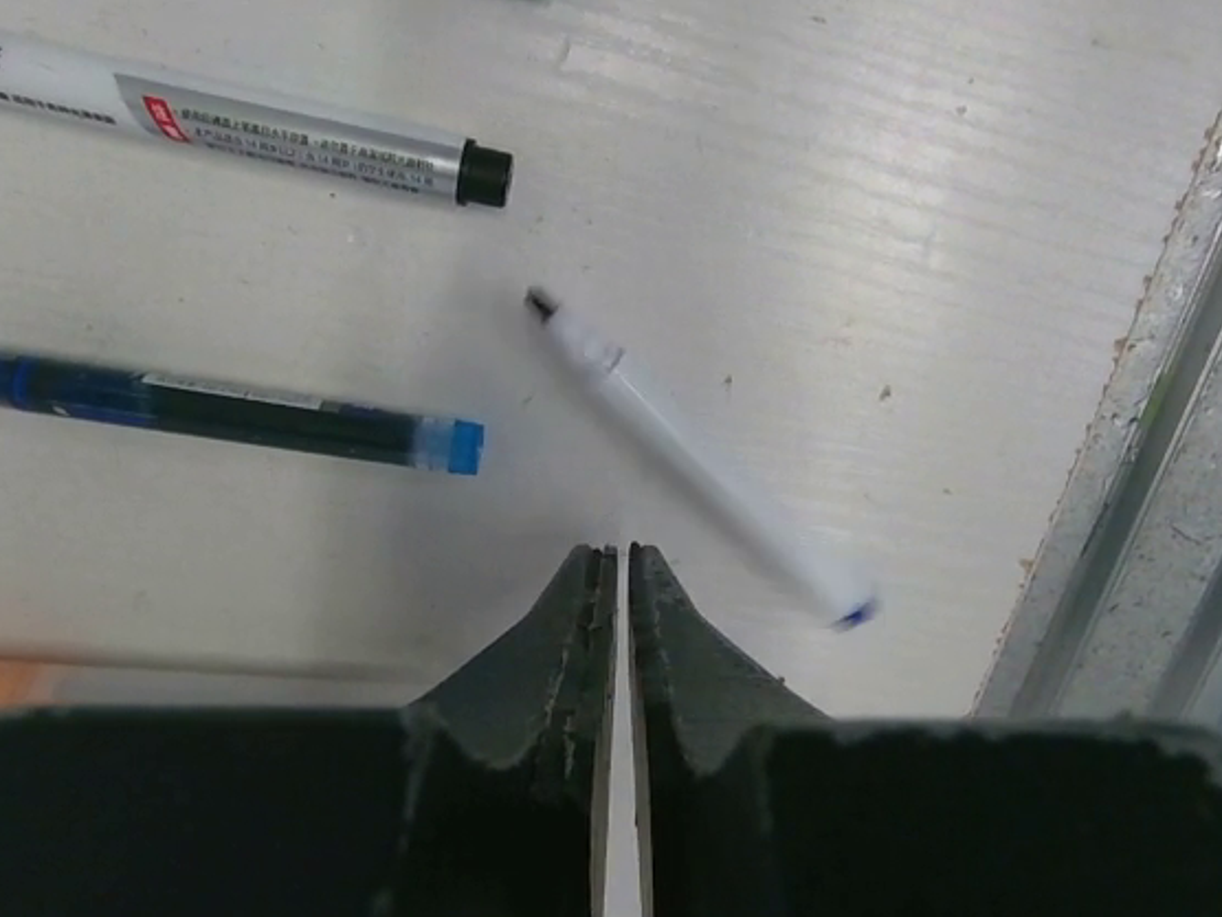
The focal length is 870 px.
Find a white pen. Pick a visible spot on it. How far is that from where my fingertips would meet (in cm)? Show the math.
Where the fingertips would meet: at (621, 566), depth: about 14.9 cm
White pen: at (759, 520), depth: about 16.3 cm
Forward = object depth - fingertip depth = 16.3 - 14.9 = 1.4 cm
Right of the fingertips: about 2.6 cm
Down from the fingertips: about -0.7 cm
Total distance = sqrt(forward^2 + right^2 + down^2) = sqrt(1.4^2 + 2.6^2 + (-0.7)^2) = 3.0 cm
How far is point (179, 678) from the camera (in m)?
0.168
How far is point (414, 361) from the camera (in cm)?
15.1
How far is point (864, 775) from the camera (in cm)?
3.2
